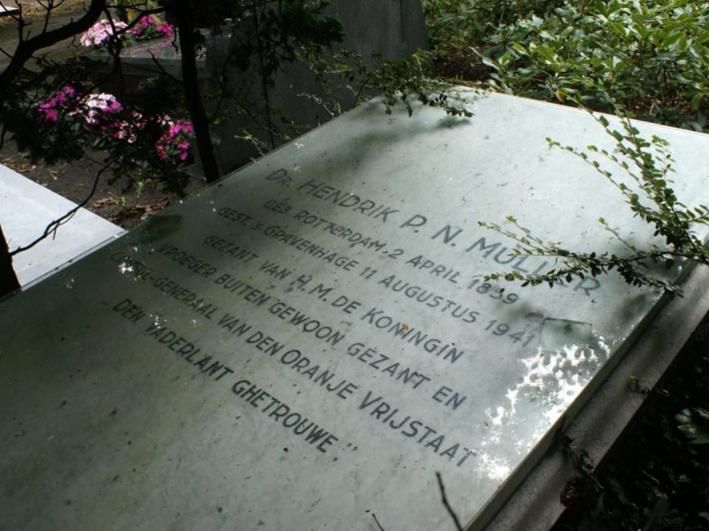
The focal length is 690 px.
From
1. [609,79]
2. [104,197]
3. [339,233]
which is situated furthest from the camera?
[104,197]

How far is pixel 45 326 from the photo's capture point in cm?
226

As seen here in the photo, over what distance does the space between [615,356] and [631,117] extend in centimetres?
100

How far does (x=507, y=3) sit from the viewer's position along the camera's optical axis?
526 cm

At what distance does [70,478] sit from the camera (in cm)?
178

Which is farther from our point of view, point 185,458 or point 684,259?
point 684,259

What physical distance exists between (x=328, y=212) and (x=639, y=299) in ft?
3.66

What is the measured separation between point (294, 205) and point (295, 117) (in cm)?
224

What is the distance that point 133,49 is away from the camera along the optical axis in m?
5.21

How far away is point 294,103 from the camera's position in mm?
4686

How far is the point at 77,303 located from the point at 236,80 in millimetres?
2351

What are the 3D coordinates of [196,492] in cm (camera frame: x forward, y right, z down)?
(169, -39, 55)

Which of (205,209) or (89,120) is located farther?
(89,120)

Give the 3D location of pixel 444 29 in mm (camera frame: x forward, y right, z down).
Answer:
(5738, 744, -1945)

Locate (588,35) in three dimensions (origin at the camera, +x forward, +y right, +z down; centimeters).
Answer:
(405, 136, -134)

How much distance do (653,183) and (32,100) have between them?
249cm

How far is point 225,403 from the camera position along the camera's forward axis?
6.23 feet

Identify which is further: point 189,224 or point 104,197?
point 104,197

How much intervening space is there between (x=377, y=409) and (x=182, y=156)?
3.37 meters

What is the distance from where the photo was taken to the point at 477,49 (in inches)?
217

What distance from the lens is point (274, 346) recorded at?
2.05 m

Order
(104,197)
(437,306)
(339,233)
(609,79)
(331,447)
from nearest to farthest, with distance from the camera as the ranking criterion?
(331,447), (437,306), (339,233), (609,79), (104,197)

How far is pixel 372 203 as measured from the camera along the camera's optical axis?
101 inches
